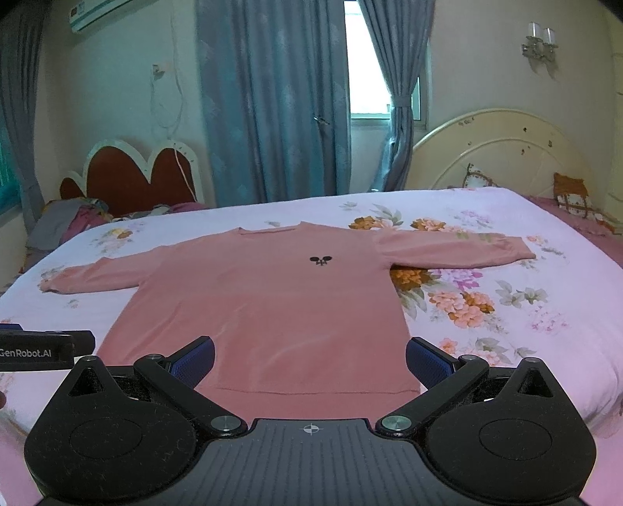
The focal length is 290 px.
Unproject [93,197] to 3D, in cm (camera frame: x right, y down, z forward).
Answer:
(-167.7, -55.7, 173.4)

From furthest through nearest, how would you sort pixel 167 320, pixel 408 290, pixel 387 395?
pixel 408 290 > pixel 167 320 > pixel 387 395

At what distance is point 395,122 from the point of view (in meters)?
1.464

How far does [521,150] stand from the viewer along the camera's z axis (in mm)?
1471

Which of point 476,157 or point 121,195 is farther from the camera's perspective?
point 121,195

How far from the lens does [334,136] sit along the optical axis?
1513 mm

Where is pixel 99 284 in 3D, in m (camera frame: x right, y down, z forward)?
(-0.508, 0.035, 0.562)

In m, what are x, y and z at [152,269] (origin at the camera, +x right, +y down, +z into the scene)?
(-0.371, 0.000, 0.611)

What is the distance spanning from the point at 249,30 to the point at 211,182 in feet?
3.300

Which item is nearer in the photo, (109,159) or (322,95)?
(322,95)

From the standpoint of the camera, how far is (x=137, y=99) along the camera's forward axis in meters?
1.461

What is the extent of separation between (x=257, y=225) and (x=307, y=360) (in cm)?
50.5

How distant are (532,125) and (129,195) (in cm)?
287.5

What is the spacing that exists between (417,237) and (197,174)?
1.523 metres

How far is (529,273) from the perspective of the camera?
496mm

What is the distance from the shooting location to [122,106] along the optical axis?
147.4 cm

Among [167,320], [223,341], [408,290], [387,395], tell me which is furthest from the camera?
[408,290]

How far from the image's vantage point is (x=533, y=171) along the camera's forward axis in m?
1.530

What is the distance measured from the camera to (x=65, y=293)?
0.531m

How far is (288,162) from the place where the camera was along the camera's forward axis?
5.323ft

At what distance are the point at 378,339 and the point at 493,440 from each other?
0.358 meters

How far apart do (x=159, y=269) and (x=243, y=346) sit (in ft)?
1.135
